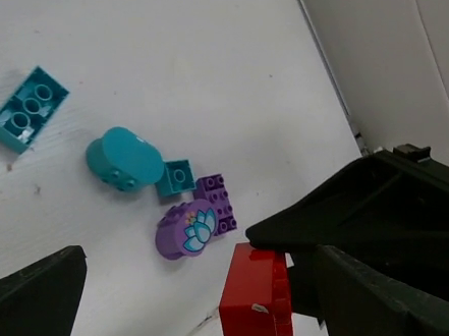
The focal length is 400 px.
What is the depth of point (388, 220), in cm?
18.1
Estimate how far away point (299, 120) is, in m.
0.60
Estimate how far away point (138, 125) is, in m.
0.40
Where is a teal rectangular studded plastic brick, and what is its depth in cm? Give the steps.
Location: (22, 117)
Endpoints: (2, 142), (54, 79)
Size in the image = √((54 − 2)² + (142 − 79)²) = 82 px
Real size ≈ 6.6 cm
Depth = focal length × real size ÷ size in the image = 400 × 6.6 ÷ 82 = 32.2 cm
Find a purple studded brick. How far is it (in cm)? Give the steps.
Location: (211, 188)
Endpoints: (205, 177), (223, 234)
Size in the image = √((223 − 205)² + (234 − 177)²) = 60 px
Real size ≈ 6.2 cm
Depth = focal length × real size ÷ size in the image = 400 × 6.2 ÷ 60 = 41.3 cm
